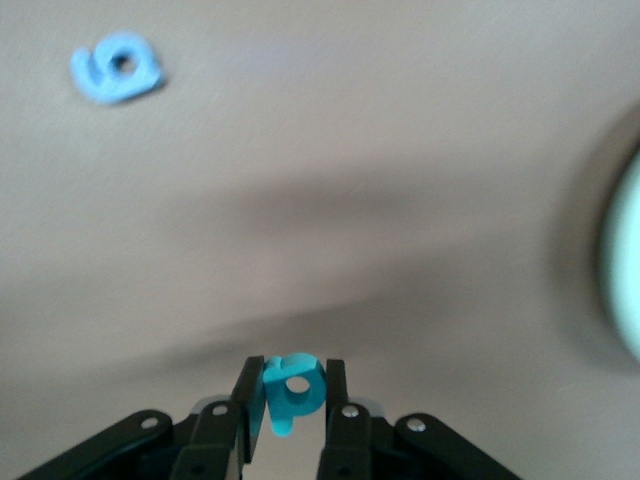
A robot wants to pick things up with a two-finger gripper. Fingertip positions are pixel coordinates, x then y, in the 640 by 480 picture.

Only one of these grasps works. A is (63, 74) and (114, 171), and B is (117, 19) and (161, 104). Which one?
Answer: B

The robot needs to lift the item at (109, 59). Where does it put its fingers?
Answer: [[94, 18], [143, 121]]

